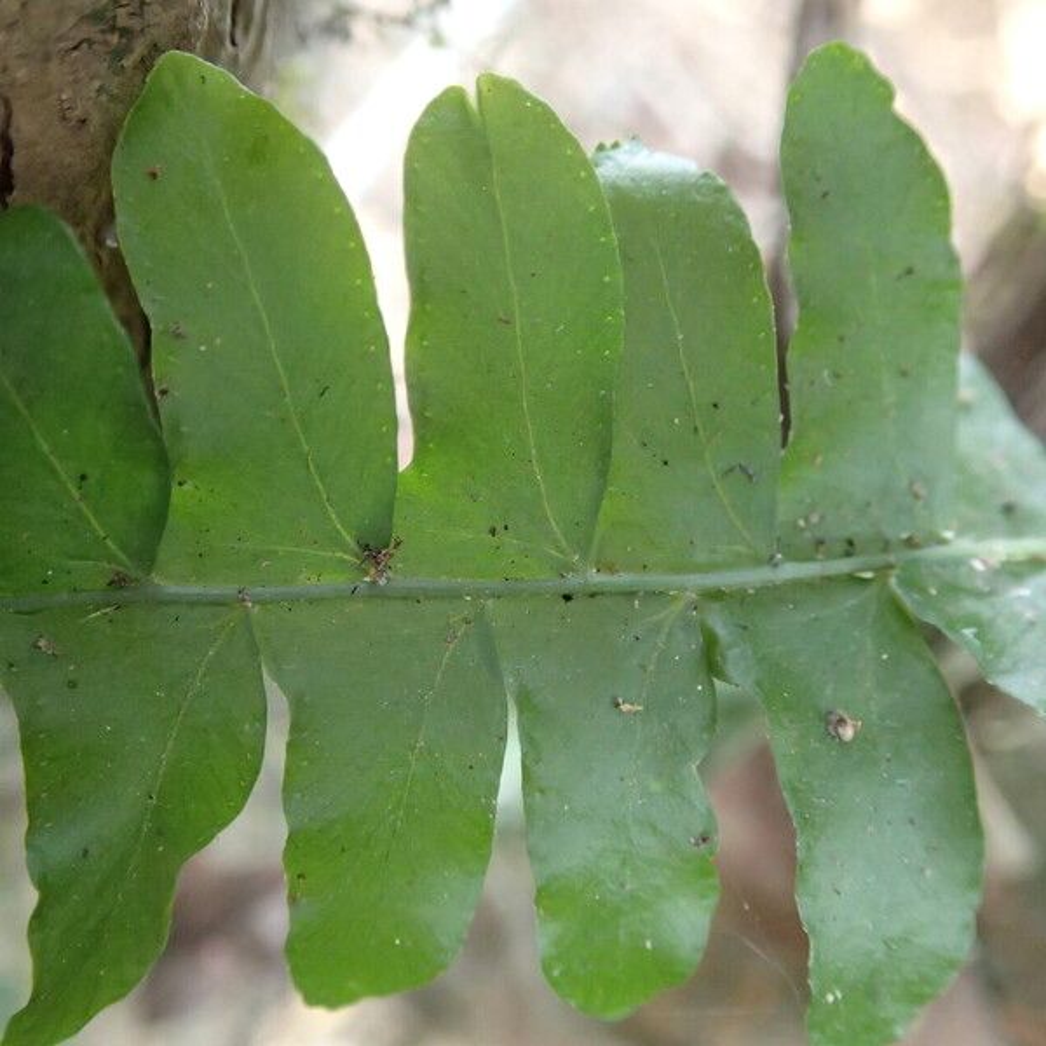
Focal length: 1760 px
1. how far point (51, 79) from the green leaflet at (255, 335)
They're about 2.9 cm apart.
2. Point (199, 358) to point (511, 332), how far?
Estimated: 2.9 cm.
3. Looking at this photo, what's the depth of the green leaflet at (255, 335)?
The camera is 16.2 cm from the green leaflet at (255, 335).
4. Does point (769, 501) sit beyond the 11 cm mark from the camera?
yes
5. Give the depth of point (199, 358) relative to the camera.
It's about 16.2 cm away.
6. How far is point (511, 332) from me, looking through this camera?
Approximately 16.8 cm.
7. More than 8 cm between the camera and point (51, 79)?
yes
